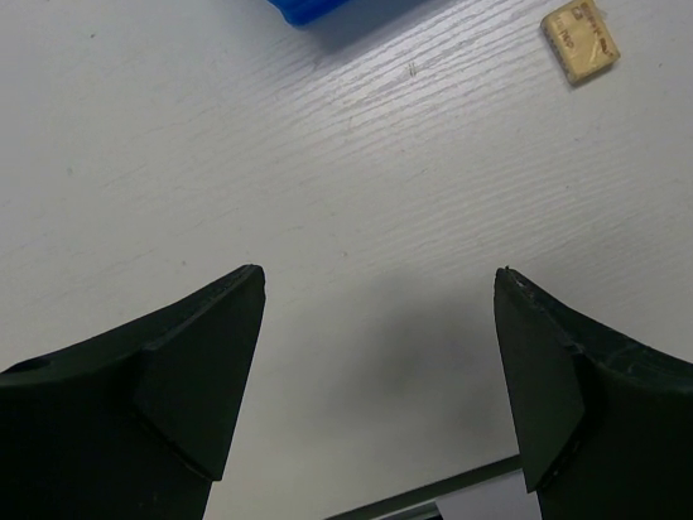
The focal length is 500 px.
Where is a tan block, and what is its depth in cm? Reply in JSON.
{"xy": [581, 38], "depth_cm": 22.0}
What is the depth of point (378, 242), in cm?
25.5
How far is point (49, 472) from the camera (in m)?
0.062
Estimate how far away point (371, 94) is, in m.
0.247
